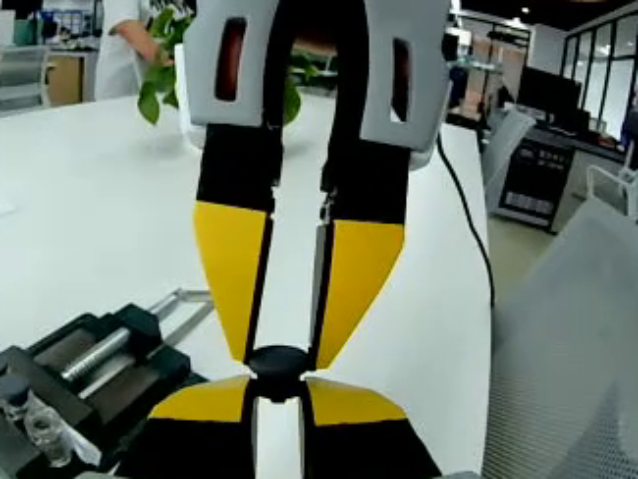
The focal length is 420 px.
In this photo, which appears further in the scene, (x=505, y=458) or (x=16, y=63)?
(x=16, y=63)

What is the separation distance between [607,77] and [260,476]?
5.833 m

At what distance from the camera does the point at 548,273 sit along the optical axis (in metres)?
0.379

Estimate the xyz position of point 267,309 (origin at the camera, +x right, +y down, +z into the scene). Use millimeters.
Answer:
(-46, 65, 378)

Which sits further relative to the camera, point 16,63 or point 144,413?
point 16,63

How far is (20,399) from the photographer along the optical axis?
16.2cm

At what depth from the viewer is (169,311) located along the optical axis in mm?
291

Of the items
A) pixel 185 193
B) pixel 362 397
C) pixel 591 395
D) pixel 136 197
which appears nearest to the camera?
pixel 362 397

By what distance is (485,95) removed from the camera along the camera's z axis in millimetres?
4531

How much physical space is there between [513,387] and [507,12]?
6.321 m

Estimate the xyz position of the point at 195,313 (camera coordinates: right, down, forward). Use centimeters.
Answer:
(-10.7, 6.6, 35.0)

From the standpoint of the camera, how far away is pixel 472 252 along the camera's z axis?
0.563 meters

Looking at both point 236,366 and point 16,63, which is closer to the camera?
point 236,366

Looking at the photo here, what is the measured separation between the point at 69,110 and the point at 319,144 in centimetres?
73.7

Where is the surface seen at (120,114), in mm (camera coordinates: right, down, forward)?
(-557, -349, 1041)

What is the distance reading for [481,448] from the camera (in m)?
0.258

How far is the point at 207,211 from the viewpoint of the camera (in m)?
0.113

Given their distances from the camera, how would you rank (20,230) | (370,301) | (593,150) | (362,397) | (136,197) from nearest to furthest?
(362,397) → (370,301) → (20,230) → (136,197) → (593,150)

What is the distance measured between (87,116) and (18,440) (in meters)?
1.054

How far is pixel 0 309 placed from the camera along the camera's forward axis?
0.283 m

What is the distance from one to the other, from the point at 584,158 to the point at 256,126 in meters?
3.119

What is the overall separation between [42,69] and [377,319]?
291.7cm

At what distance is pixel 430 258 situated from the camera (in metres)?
0.530
